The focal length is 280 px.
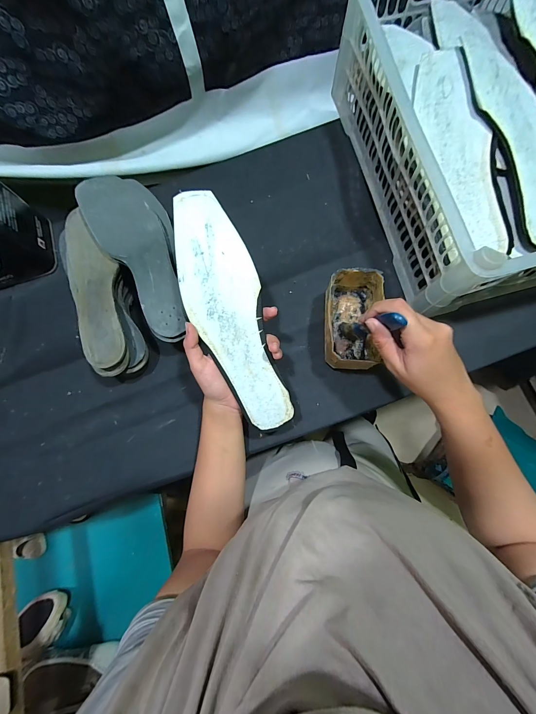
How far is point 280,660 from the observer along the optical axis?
158mm

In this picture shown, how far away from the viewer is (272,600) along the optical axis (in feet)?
0.614

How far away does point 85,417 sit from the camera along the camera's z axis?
1.356 ft

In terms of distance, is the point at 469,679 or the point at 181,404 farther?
the point at 181,404

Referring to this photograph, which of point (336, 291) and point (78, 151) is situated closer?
point (336, 291)

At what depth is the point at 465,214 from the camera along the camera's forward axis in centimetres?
32.8

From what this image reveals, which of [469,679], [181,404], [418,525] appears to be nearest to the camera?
[469,679]

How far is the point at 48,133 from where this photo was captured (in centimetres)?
49.6

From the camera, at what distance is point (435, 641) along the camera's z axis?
0.162 metres

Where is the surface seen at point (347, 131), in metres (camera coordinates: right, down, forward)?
(0.133, -0.377, 0.468)

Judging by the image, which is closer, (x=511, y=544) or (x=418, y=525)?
(x=418, y=525)

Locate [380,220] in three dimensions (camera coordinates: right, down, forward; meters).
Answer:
(0.179, -0.218, 0.447)

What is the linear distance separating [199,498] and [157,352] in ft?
0.704

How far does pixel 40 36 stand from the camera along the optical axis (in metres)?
0.395

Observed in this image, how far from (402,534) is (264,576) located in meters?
0.109

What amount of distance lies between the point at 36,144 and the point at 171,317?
0.481 metres

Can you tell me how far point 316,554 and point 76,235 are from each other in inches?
19.57

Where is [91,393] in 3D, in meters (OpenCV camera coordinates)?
(-0.265, 0.055, 0.421)

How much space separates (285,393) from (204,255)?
18.5 cm

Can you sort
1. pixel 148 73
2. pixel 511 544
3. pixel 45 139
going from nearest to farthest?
pixel 511 544 < pixel 148 73 < pixel 45 139

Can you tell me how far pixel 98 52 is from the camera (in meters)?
0.400

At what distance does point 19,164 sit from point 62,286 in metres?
0.337

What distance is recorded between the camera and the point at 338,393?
0.398 meters
